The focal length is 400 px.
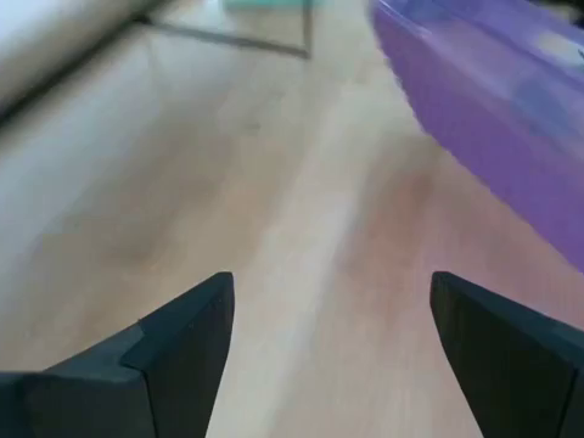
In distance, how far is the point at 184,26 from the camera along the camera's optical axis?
1.443ft

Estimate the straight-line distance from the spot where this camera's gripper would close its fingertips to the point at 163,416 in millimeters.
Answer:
56

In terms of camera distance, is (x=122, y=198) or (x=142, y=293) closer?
(x=142, y=293)

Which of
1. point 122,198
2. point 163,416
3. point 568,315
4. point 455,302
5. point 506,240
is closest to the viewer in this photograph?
point 163,416

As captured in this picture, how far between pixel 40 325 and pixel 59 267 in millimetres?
39

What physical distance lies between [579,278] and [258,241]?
195 millimetres

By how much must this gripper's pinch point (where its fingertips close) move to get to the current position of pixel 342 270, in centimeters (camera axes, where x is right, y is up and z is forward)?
(1.8, -1.1, 12.6)

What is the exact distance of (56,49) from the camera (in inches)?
15.02

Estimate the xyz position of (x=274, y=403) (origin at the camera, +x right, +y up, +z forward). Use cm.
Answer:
(-0.9, -9.0, 19.1)

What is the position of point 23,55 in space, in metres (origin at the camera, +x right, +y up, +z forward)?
(-0.244, 0.149, 0.361)

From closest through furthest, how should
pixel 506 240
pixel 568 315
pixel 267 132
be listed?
pixel 568 315, pixel 506 240, pixel 267 132

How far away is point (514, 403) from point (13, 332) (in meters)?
0.246

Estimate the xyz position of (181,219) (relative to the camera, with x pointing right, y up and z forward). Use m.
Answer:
(-0.074, 0.000, 0.266)

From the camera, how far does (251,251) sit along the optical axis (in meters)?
0.249

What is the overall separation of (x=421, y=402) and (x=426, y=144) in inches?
7.62

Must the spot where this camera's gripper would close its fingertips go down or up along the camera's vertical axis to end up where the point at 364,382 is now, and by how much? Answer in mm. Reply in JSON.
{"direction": "down", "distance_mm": 62}

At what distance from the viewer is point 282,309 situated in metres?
0.222

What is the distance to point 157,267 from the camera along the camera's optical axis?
0.796 feet

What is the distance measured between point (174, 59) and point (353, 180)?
237 mm

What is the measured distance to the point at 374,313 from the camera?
8.62 inches

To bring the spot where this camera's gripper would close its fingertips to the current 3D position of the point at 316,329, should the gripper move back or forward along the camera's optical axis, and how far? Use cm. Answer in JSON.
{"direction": "forward", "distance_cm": 10.4}

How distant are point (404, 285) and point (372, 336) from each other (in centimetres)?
3.8

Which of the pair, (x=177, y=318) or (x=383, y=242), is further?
(x=383, y=242)

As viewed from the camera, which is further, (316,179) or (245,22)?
(245,22)

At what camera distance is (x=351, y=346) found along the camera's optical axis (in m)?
0.208

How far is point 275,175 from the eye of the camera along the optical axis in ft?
0.951

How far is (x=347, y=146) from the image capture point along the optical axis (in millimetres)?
307
